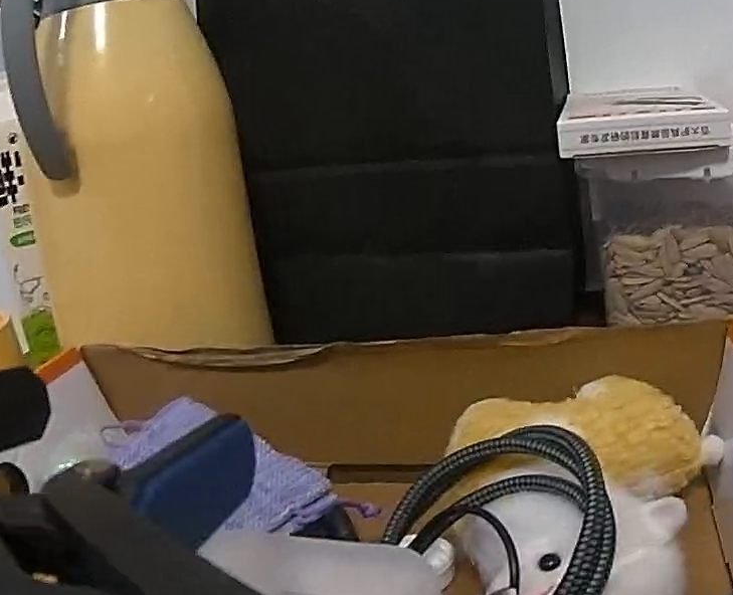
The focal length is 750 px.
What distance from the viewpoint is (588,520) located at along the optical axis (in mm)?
190

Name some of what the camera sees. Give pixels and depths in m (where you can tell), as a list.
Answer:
- braided cable [594, 519]
- purple woven pouch [268, 475]
- seed jar [676, 224]: 0.417 m

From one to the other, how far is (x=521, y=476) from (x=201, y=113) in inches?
11.18

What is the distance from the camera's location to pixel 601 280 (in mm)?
478

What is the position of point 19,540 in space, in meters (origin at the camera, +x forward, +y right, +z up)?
(0.082, -0.043, -0.030)

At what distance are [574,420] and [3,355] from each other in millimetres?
335

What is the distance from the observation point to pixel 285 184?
20.40 inches

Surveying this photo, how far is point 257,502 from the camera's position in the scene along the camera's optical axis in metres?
0.27

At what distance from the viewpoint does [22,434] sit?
0.17 m

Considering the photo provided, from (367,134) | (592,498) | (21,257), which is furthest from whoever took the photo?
(21,257)

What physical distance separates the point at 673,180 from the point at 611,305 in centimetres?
9.1

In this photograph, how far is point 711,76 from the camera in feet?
1.63

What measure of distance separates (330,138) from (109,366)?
22.0 centimetres

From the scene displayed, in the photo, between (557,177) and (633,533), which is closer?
(633,533)

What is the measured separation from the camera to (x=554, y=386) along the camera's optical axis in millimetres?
314

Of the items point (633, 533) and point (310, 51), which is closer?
point (633, 533)

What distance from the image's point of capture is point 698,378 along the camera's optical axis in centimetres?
29.7

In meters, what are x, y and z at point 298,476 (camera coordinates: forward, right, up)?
(0.281, -0.027, -0.068)
